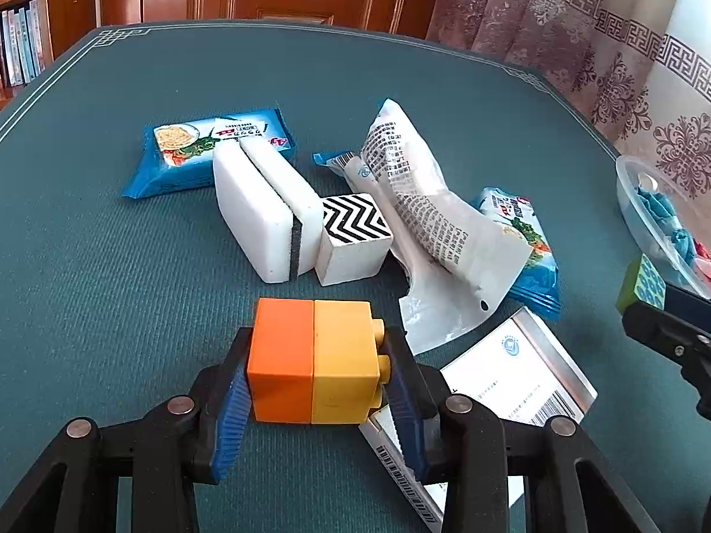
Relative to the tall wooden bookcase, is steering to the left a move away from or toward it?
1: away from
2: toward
2
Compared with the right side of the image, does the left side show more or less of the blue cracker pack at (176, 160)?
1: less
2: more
2
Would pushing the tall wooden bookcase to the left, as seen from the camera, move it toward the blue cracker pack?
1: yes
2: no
2
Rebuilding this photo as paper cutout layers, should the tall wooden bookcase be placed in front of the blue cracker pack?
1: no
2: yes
1
